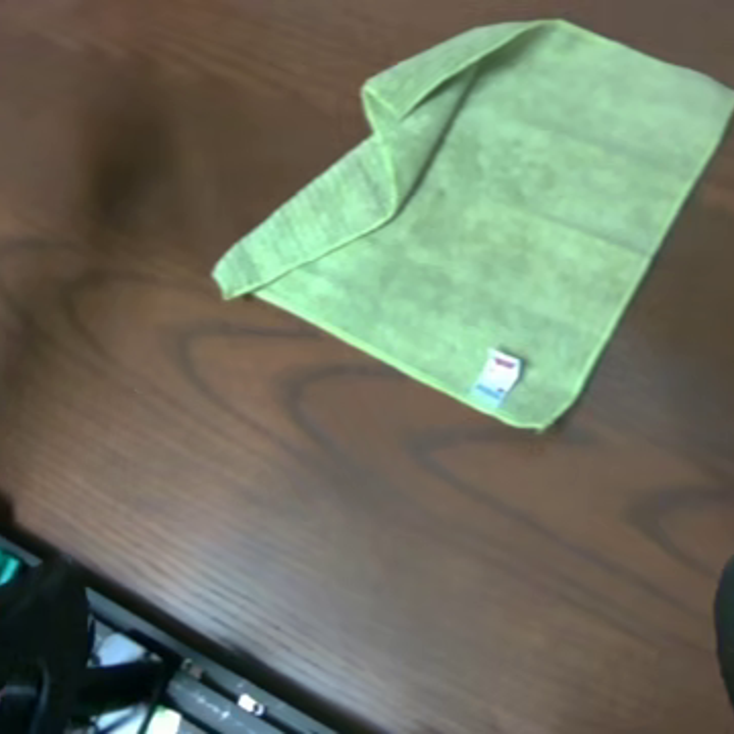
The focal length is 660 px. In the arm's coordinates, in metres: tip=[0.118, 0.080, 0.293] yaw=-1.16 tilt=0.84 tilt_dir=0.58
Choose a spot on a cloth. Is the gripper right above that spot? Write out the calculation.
Cloth: pixel (463, 245)
Where the gripper would land: (490, 631)
Offset right in the image: about -0.006 m
Offset up in the image: about 0.250 m
Image right, in the arm's axes = (cos(yaw), sin(yaw)) = (cos(-1.16), sin(-1.16)) = (0.399, -0.917)
Image up, in the arm's axes = (-sin(yaw), cos(yaw)) = (0.917, 0.399)
Move = offset right * image right + offset up * image up = -0.006 * (0.399, -0.917) + 0.250 * (0.917, 0.399) = (0.227, 0.105) m
Goal = tip + move = (0.118, 0.080) + (0.227, 0.105) = (0.345, 0.185) m
Distance to move = sqrt(0.227^2 + 0.105^2) = 0.250 m
Lined up (within 0.02 m)? 0.250 >= 0.02, so no
